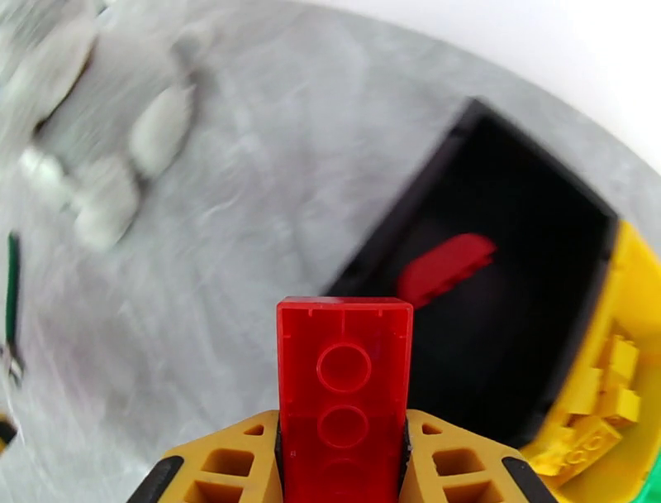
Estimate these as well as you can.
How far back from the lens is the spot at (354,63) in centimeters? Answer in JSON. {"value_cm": 27.5}
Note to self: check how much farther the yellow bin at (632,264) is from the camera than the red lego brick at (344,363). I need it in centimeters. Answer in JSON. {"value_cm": 8.4}
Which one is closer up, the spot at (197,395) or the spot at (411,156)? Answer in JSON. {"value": "spot at (197,395)"}
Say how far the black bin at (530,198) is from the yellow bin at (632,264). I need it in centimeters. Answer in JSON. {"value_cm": 8.7}
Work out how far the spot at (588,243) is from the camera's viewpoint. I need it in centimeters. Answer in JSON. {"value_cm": 16.8}
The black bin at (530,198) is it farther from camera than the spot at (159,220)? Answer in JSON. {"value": false}
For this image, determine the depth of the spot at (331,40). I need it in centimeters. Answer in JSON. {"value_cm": 28.4}
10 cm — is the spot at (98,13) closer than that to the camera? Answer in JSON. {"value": false}
